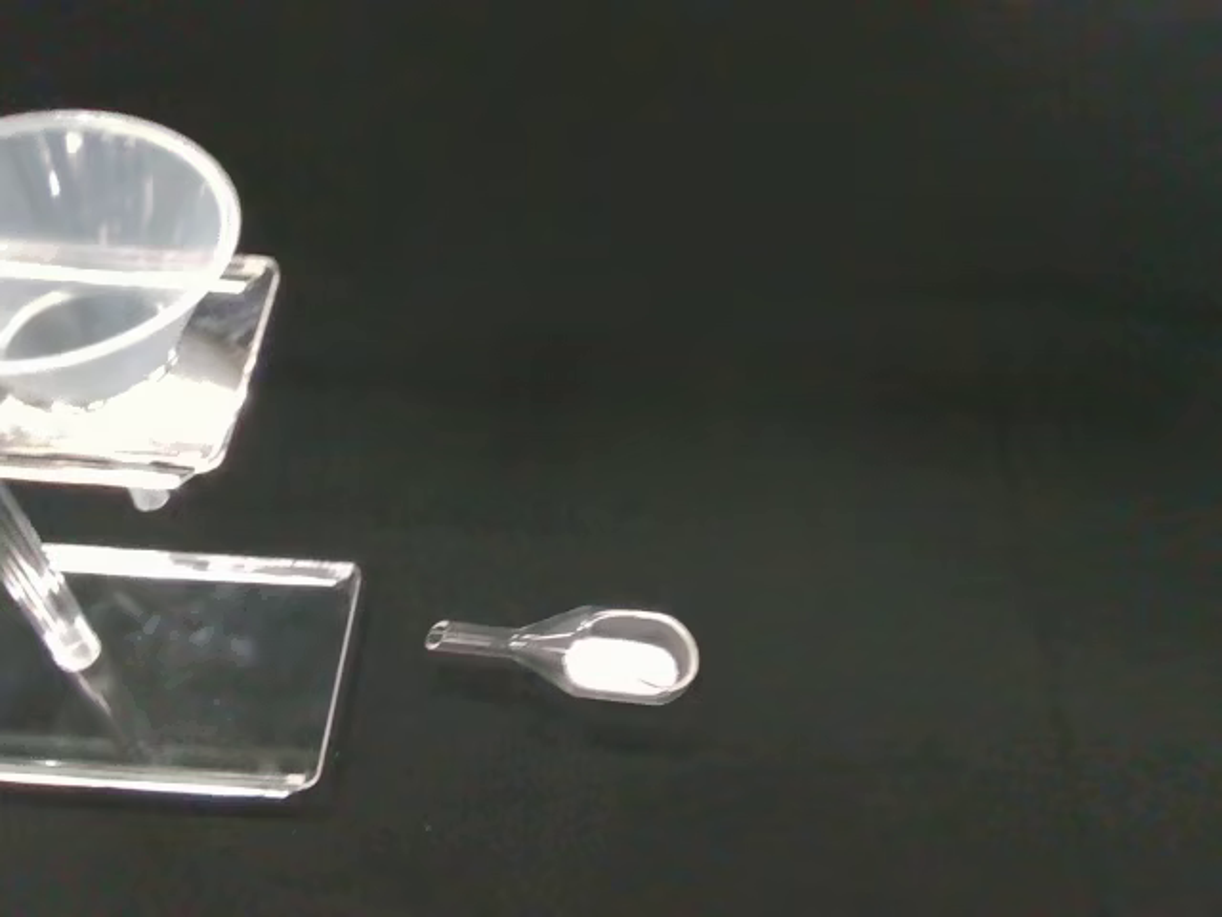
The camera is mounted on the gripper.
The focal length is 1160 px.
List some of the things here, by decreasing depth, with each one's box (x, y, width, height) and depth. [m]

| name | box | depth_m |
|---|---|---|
| clear glass scoop | [426, 606, 273, 99] | 0.462 |
| clear acrylic stand | [0, 256, 361, 543] | 0.452 |
| clear glass tube | [0, 485, 101, 187] | 0.408 |
| clear plastic cup | [0, 111, 241, 294] | 0.325 |

